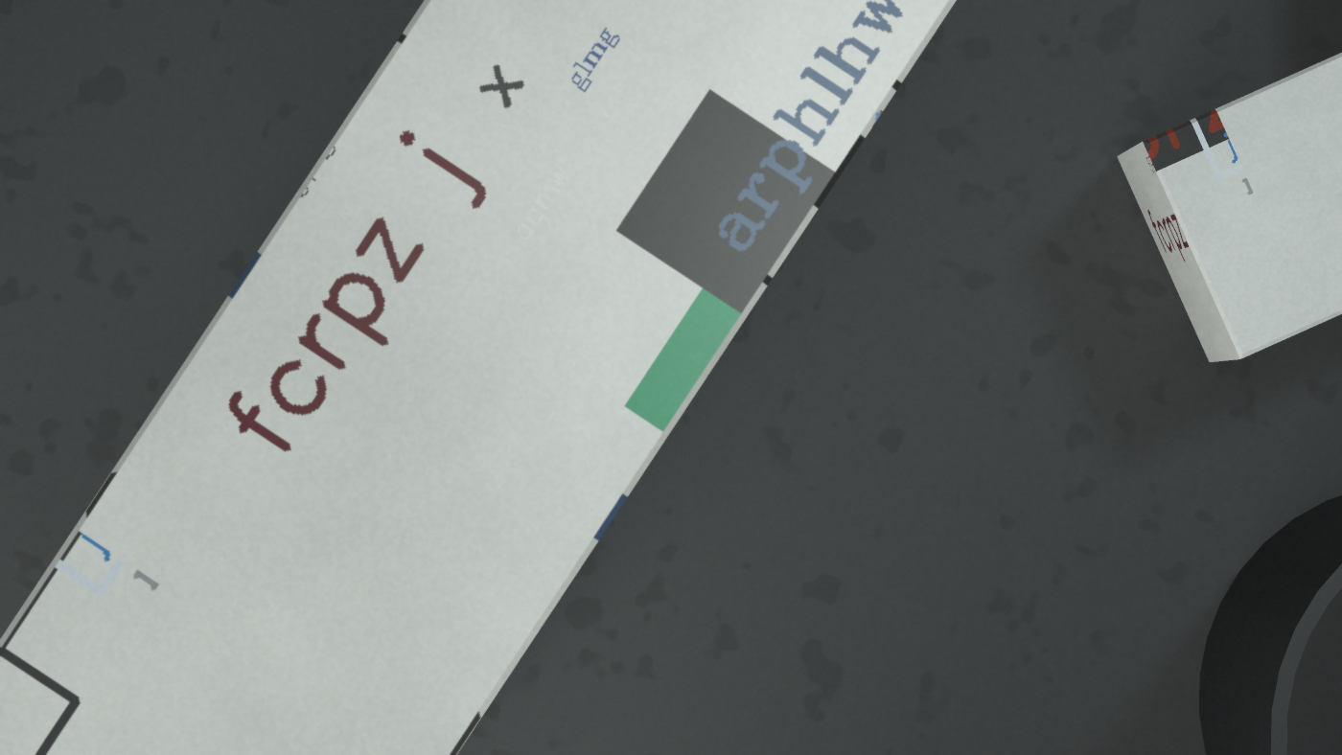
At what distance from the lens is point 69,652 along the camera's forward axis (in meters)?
0.440

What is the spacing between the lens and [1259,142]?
27.07 inches

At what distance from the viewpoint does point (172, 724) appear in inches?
17.30

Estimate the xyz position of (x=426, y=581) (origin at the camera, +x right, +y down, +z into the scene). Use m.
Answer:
(-0.031, 0.026, 0.440)

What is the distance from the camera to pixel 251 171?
729 mm

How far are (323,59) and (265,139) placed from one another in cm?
2.1

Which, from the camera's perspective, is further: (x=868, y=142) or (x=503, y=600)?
(x=868, y=142)

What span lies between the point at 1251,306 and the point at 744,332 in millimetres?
109

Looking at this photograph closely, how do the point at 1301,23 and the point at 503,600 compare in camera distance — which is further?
the point at 1301,23

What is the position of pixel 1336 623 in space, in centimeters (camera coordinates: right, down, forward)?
(14.0, 5.2, 72.4)

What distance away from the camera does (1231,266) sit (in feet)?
2.255

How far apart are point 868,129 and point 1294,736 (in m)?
0.320

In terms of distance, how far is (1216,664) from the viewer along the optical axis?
2.326 ft

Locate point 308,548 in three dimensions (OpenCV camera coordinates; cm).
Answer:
(-4.6, 2.2, 44.0)

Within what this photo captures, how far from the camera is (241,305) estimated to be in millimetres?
440

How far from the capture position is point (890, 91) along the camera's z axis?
44.1cm

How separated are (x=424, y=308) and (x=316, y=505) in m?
0.029

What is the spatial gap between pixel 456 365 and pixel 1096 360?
1.022 feet

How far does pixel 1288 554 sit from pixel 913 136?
4.68 inches

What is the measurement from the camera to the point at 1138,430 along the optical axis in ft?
2.390

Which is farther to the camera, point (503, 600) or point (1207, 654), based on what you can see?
point (1207, 654)
